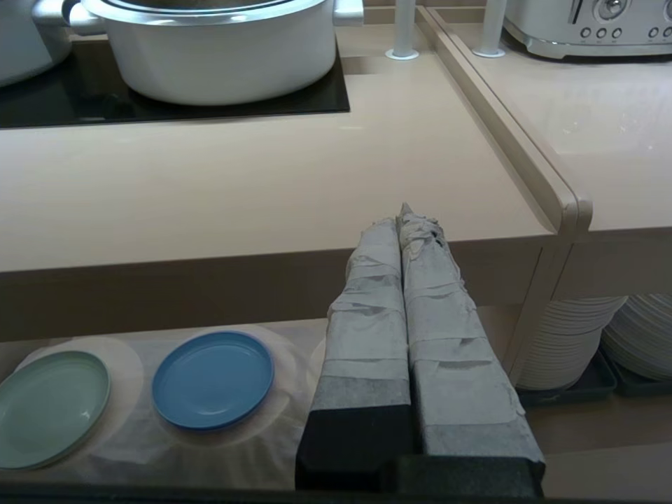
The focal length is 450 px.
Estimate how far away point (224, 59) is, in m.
0.532
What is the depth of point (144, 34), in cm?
51.2
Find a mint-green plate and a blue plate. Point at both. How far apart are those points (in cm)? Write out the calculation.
Mint-green plate: pixel (40, 411), depth ≈ 70.3 cm
Blue plate: pixel (211, 383), depth ≈ 73.4 cm
Difference in the image plane ≈ 26.5 cm
Depth difference = 73.4 - 70.3 = 3.1 cm
Distance = √(difference in the image plane² + depth difference²) = √(26.5² + 3.1²) = 26.7 cm
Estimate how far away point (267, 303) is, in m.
0.413
